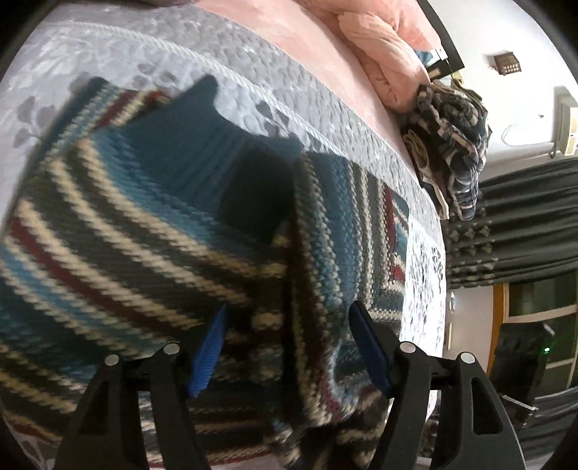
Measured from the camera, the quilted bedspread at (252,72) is 201 millimetres away.
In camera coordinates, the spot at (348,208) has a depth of 143 millimetres.
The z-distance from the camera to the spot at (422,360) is 60 millimetres.
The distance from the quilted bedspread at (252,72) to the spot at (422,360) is 298 millimetres.
